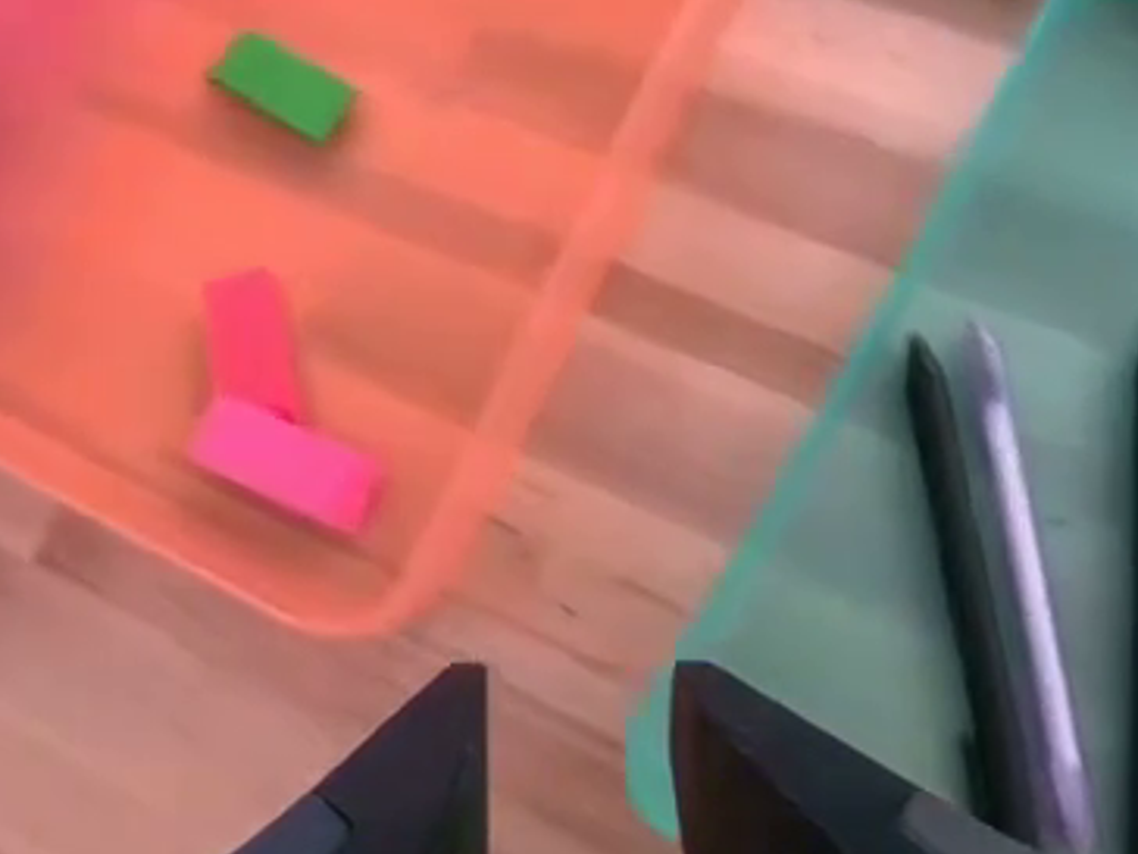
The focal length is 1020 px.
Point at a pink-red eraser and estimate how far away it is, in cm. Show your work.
Position in the image: (270, 455)
Opposite edges: (198, 424), (372, 502)
Size in the image = sqrt((372 - 198)**2 + (502 - 424)**2) = 191 px
Actual size ~ 5.4 cm
Depth = focal length * actual size / size in the image = 1020 * 5.4 / 191 = 28.8 cm
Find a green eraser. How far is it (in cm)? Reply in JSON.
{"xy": [264, 73], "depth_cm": 30.7}
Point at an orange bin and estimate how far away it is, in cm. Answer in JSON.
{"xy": [54, 183], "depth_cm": 32.0}
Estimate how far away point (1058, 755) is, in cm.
24.5
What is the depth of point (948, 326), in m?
0.272
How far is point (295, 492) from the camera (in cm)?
28.0
